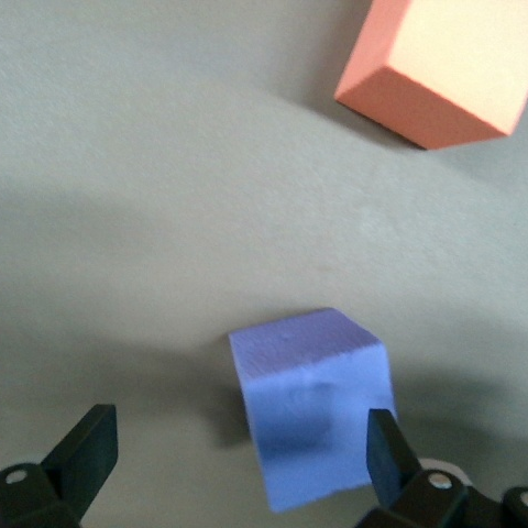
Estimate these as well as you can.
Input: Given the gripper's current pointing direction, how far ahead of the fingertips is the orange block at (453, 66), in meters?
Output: 0.005 m
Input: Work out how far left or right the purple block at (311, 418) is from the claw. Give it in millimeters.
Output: right 26 mm
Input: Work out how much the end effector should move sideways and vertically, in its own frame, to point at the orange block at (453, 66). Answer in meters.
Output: right 0.079 m, up 0.138 m
